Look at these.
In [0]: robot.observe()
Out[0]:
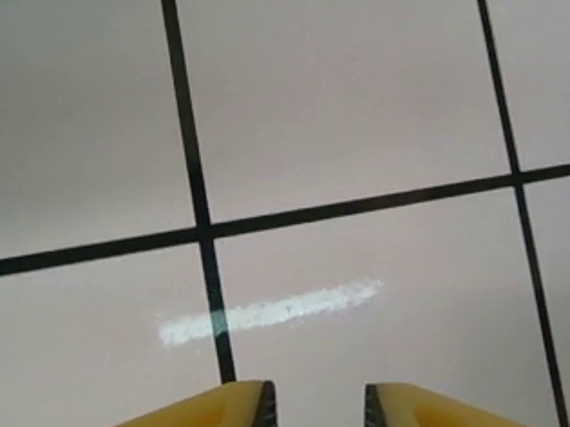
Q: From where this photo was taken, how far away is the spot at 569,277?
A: Maybe 22.3 cm.
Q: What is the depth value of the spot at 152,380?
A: 17.6 cm.
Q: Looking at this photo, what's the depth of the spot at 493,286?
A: Depth: 21.2 cm.
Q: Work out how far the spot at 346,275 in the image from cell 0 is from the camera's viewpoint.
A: About 19.6 cm from the camera.
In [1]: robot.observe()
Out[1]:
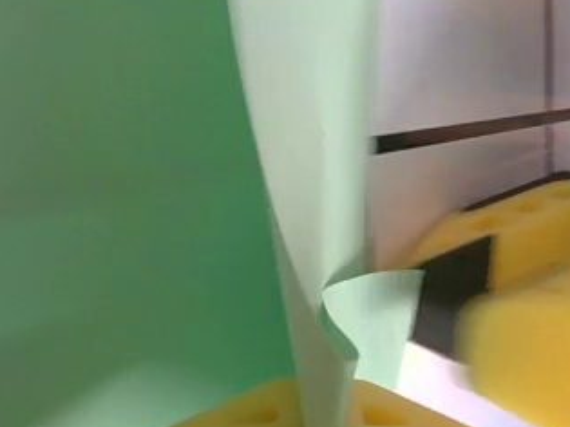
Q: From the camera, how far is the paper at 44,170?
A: 9.4 cm, roughly.
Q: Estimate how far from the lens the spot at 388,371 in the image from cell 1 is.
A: I'd say 15.5 cm.
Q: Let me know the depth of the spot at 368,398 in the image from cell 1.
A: Estimated at 8.6 cm.
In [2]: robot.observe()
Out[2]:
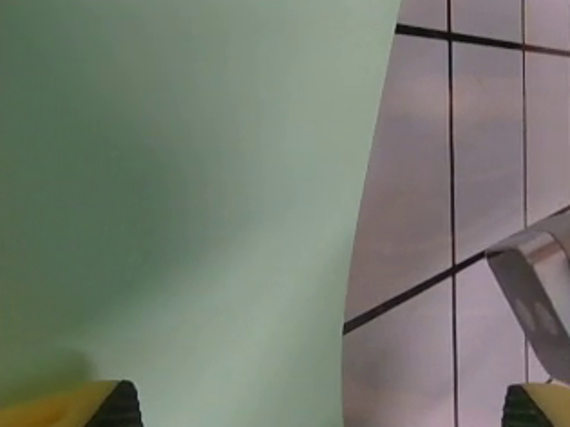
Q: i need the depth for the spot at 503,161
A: It's about 35.6 cm away.
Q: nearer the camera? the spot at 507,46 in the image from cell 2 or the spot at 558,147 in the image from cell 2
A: The spot at 507,46 in the image from cell 2, I think.
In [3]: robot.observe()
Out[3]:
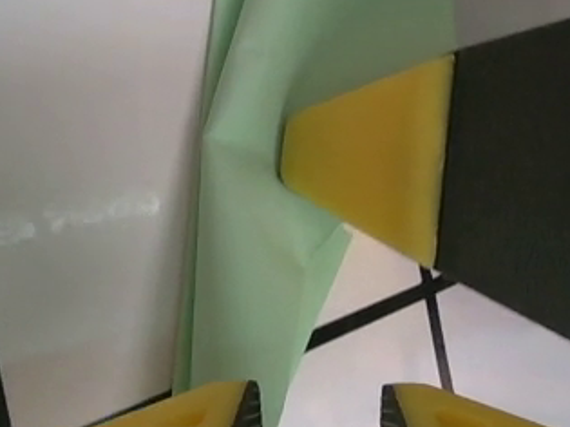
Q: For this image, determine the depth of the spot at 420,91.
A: Somewhere near 11.6 cm.
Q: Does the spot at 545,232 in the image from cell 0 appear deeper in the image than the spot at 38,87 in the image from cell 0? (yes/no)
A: yes
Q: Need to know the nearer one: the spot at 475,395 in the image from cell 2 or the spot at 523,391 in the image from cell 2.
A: The closer one is the spot at 523,391 in the image from cell 2.
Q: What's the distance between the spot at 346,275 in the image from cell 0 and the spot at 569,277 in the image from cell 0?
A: 7.7 cm
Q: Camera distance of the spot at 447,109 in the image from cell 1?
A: The depth is 17.1 cm.
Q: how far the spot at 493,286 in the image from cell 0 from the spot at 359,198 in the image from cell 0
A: ~5.0 cm
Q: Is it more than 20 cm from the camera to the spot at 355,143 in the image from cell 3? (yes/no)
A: no
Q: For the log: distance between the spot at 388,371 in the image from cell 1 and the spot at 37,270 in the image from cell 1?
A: 8.5 cm or so.
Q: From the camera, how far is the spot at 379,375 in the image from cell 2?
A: Somewhere near 26.0 cm.
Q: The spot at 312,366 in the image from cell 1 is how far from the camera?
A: 9.1 cm.
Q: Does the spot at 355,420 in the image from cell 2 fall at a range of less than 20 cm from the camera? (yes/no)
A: no
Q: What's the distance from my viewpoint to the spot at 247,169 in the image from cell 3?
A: It's about 14.0 cm away.
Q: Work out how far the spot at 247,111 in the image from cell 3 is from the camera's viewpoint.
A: I'd say 13.9 cm.
